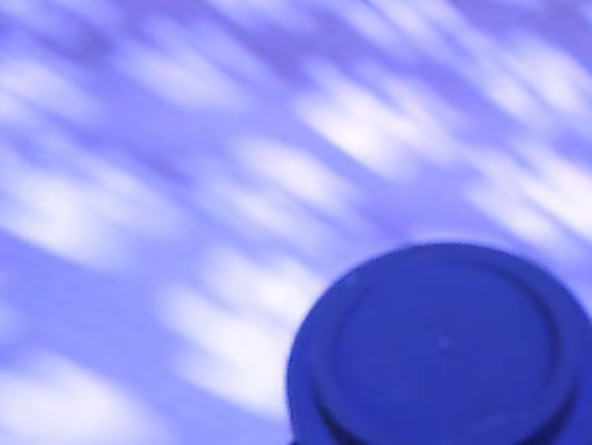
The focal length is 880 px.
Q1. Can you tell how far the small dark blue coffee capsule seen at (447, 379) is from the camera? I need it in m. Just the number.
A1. 0.083

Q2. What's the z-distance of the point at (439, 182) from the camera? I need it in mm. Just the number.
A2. 199

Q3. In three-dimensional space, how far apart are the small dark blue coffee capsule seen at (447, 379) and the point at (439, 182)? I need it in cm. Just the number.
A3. 11.9

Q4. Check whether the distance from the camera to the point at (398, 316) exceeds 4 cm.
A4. Yep

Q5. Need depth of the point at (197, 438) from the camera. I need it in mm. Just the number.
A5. 158

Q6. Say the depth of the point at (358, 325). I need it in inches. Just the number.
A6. 3.5

